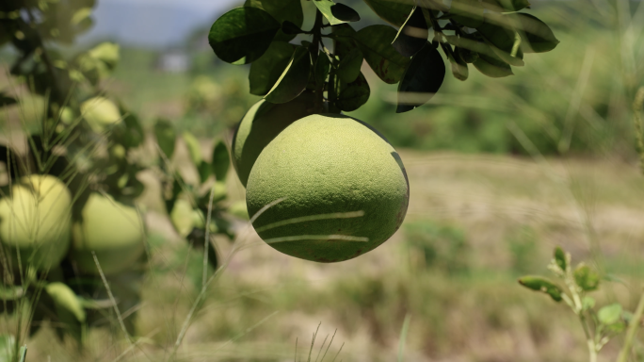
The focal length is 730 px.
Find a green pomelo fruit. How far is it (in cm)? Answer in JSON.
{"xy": [327, 189], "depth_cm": 63.3}
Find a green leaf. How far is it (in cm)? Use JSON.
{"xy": [243, 35], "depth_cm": 70.5}
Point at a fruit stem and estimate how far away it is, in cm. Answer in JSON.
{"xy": [314, 60], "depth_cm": 72.6}
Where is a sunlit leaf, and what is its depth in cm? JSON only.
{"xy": [292, 77], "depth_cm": 69.9}
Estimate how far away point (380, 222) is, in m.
0.657
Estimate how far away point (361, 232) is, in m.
0.653
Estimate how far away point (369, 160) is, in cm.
64.7
